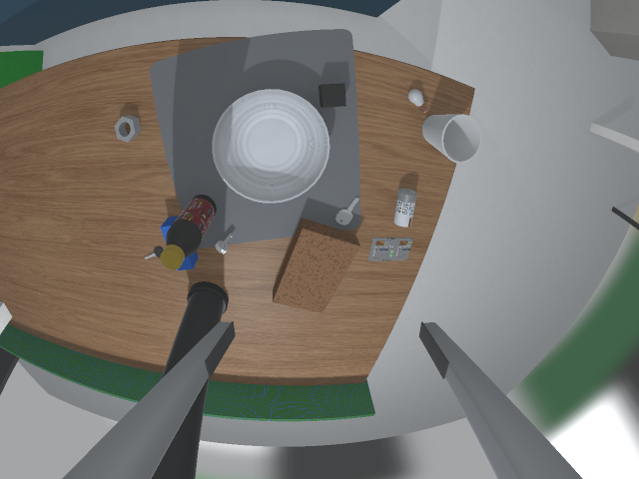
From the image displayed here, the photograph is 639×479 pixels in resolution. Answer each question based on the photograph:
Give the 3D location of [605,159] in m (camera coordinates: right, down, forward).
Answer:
(2.545, -0.715, 1.302)

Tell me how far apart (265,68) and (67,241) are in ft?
1.86

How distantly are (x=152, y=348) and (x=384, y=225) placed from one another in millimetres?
702

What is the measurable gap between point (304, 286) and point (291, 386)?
0.46 m

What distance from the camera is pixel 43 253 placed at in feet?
1.38

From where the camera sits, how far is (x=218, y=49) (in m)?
0.30

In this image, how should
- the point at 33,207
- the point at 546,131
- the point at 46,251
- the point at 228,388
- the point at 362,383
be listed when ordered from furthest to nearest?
the point at 546,131, the point at 362,383, the point at 228,388, the point at 46,251, the point at 33,207

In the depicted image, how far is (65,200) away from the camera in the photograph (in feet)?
1.22

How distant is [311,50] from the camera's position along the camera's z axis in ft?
1.05

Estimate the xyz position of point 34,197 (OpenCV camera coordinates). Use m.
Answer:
(-0.644, -0.096, 0.348)

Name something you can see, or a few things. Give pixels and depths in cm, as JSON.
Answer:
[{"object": "key", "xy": [345, 214], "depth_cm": 46.2}, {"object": "bowl", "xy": [271, 146], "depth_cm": 38.7}, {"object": "bottle", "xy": [188, 231], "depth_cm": 32.4}, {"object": "battery", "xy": [404, 207], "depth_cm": 43.6}, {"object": "block", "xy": [331, 95], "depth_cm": 33.0}, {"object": "bolt", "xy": [224, 244], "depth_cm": 45.2}]

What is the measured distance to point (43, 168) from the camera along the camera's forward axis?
32.6cm

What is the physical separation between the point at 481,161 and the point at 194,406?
63.09 inches

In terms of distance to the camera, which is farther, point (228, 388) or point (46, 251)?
point (228, 388)

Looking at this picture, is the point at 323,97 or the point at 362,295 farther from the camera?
the point at 362,295

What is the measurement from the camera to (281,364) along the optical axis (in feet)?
2.25

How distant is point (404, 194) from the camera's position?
42.6 centimetres

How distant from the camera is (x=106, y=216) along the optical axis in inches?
16.02
